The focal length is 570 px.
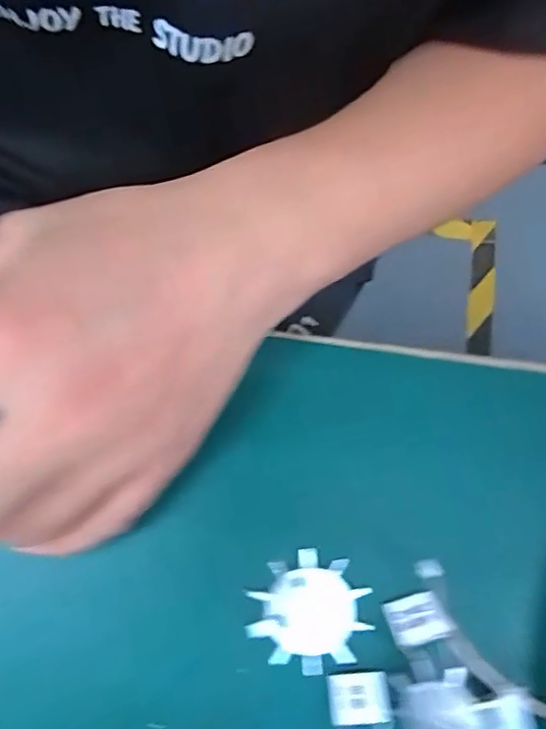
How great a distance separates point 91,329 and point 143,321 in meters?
0.02

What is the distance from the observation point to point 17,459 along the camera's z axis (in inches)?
6.38

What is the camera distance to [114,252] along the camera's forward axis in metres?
0.17

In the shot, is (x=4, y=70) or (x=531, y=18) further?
(x=4, y=70)

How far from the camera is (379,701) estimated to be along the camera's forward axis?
198mm

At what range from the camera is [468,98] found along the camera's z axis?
0.822ft

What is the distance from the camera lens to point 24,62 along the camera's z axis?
27.7 centimetres

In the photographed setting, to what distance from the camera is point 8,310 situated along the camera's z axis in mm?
161

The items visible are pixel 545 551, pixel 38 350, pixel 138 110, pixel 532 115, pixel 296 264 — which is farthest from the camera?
pixel 138 110

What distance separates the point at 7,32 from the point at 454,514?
0.29 m

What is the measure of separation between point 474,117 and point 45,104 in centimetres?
21.2

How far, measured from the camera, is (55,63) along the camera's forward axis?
0.906 ft

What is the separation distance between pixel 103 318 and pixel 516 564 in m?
0.18

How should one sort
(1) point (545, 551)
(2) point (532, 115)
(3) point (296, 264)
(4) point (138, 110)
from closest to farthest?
(3) point (296, 264) → (1) point (545, 551) → (2) point (532, 115) → (4) point (138, 110)

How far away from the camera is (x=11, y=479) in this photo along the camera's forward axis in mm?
163

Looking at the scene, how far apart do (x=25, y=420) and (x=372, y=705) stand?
15.0 cm

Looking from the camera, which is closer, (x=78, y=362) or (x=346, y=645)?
(x=78, y=362)

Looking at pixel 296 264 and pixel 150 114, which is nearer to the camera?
pixel 296 264

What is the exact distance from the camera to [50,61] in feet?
0.90

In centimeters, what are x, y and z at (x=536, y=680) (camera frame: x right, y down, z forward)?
(9.5, 11.4, 20.6)

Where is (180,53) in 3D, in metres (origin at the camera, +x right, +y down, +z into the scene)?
(-0.040, -0.135, 0.250)

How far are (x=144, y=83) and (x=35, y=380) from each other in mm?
184

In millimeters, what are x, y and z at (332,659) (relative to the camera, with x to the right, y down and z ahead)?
(21, 106, 206)
